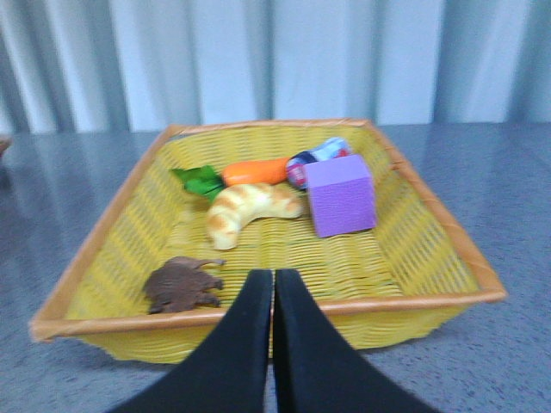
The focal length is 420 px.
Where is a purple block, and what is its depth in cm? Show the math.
Position in the image: (341, 191)
Opposite edges: (335, 159), (348, 231)
Size in the image = √((348 − 335)² + (231 − 159)²) = 73 px
True size ≈ 7.8 cm
Distance from the camera = focal length × true size ÷ size in the image = 420 × 7.8 ÷ 73 = 44.9 cm
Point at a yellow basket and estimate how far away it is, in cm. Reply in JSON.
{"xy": [387, 283], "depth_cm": 36.6}
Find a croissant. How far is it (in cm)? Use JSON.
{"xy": [244, 202], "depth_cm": 44.6}
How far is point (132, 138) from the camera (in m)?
0.716
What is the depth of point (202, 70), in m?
0.705
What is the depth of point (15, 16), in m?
0.673
